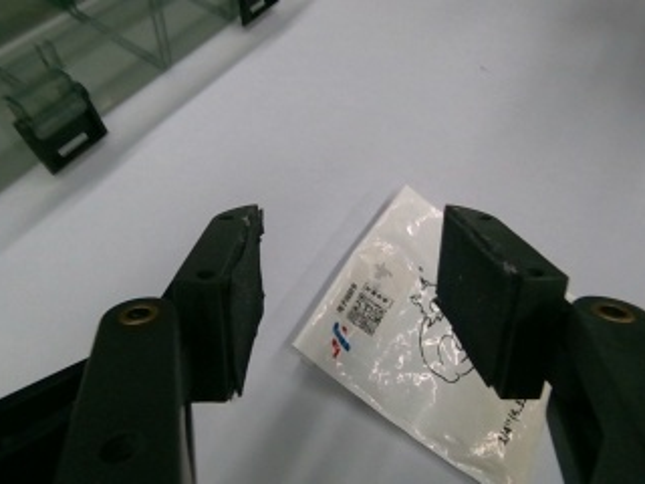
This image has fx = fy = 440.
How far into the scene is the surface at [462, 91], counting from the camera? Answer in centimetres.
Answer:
22.1 cm.
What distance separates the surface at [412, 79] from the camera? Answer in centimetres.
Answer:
22.1 cm.
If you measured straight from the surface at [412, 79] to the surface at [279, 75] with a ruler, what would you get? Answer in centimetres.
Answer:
6.7 cm.
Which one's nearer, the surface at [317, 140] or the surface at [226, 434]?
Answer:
The surface at [226, 434].
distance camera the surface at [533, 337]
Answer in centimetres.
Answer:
7.9 cm.
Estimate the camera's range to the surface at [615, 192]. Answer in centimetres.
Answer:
20.1 cm.
